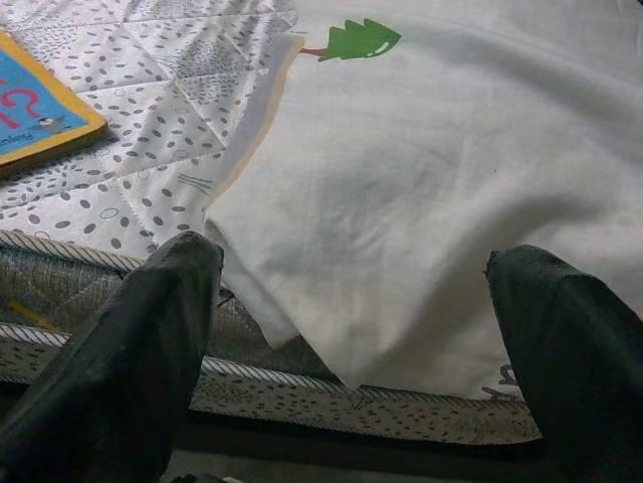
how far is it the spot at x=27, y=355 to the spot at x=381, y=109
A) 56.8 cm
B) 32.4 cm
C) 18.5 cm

B

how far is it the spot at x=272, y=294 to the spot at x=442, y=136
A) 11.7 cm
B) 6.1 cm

A

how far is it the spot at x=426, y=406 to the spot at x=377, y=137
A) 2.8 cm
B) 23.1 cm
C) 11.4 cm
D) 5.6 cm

B

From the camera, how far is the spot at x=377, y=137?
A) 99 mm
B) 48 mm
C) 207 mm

C

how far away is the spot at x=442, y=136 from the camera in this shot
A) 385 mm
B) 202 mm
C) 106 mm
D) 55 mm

B

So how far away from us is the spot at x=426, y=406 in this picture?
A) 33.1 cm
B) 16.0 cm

A

